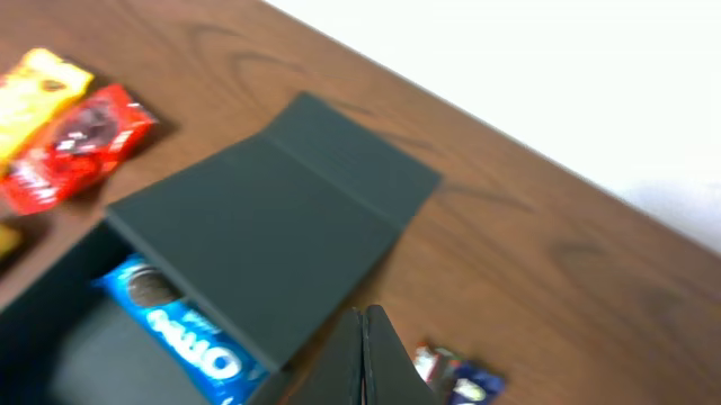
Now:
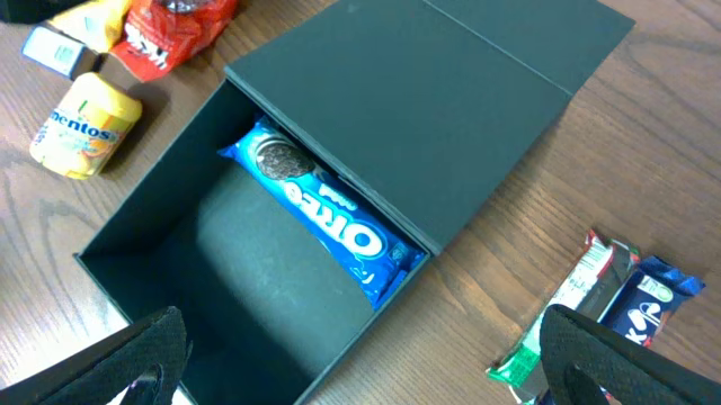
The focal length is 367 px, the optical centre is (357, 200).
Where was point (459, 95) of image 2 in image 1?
[311, 231]
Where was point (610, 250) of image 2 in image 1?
[434, 358]
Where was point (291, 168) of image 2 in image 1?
[159, 296]
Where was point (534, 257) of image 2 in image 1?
hidden
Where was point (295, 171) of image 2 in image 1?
[164, 299]
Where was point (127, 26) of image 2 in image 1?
[19, 163]
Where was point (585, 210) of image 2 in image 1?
[418, 324]
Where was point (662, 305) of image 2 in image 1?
[477, 403]
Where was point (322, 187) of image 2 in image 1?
[188, 313]
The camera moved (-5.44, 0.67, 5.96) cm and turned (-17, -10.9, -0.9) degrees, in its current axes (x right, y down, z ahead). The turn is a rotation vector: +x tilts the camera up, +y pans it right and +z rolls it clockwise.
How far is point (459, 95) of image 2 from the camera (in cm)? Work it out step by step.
Same point in image 1: (311, 231)
Lens distortion: small
With the camera's turn undone = (311, 231) rotated by (17, 10.9, 0.9) degrees = (382, 120)
Parallax in x = 382 - 459 = -77 px
Pixels from centre = 382 - 357 = 25 px
Depth = (focal length × move right - pixels from centre × move ahead) / parallax = (367 × (-5.44) - 25 × 5.96) / (-77) = (-1996.48 - 149) / (-77) = -2145.48 / (-77) = 27.9 cm
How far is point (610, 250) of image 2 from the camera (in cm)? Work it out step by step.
Same point in image 1: (434, 358)
Lens distortion: small
With the camera's turn undone = (434, 358) rotated by (17, 10.9, 0.9) degrees = (500, 247)
Parallax in x = 500 - 610 = -110 px
Pixels from centre = 500 - 357 = 143 px
Depth = (focal length × move right - pixels from centre × move ahead) / parallax = (367 × (-5.44) - 143 × 5.96) / (-110) = (-1996.48 - 852.28) / (-110) = -2848.76 / (-110) = 25.9 cm
